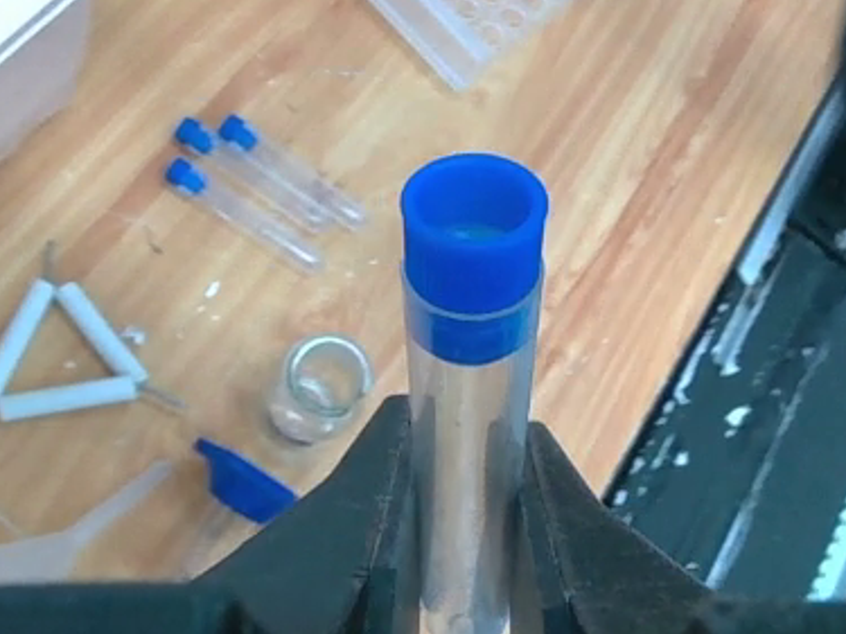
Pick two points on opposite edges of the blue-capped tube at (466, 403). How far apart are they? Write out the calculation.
Real size ≈ 1.2 cm
Endpoints: (411, 403), (529, 403)
Apparent size = 529 − 411 = 118 px
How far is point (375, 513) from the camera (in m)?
0.100
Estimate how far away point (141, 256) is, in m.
0.445
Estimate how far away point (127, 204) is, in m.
0.450
